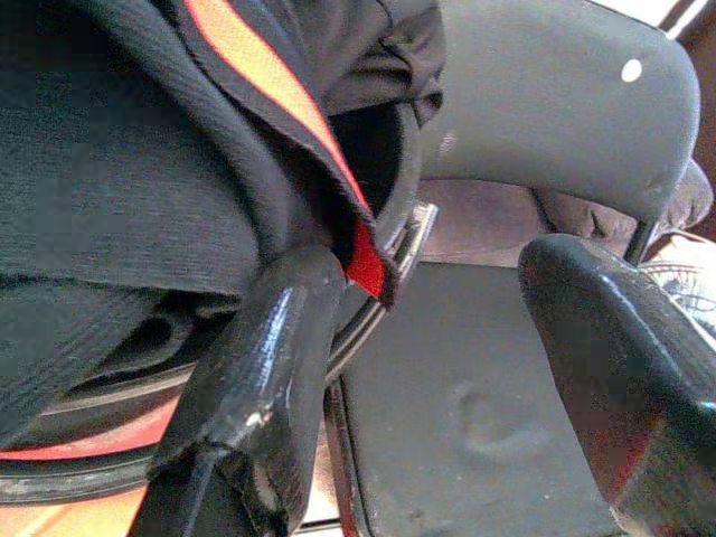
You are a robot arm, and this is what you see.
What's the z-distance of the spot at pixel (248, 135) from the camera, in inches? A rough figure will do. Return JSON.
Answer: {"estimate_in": 3}
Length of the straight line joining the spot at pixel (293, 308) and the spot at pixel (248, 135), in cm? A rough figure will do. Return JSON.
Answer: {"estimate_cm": 3}
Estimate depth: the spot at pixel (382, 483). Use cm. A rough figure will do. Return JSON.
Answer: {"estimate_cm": 46}
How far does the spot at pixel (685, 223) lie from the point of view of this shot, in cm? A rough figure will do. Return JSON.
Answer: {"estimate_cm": 74}
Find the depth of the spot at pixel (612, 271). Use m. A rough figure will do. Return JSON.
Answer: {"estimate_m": 0.07}
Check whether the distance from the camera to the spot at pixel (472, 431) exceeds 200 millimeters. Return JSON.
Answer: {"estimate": true}
